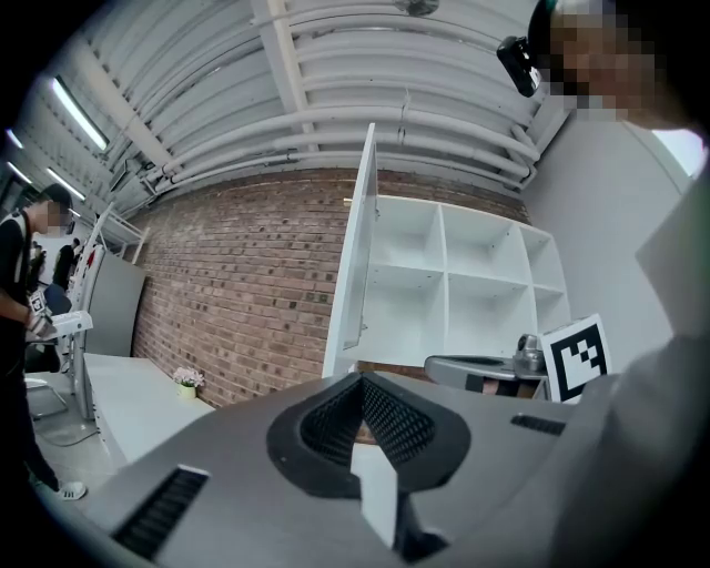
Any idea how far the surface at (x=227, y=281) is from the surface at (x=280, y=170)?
1.02 m.
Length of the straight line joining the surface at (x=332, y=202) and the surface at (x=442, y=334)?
0.99 m.
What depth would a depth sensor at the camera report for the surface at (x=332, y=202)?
1.03 m.
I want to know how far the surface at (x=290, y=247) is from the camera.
0.95 m.
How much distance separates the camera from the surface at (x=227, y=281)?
0.91 m.
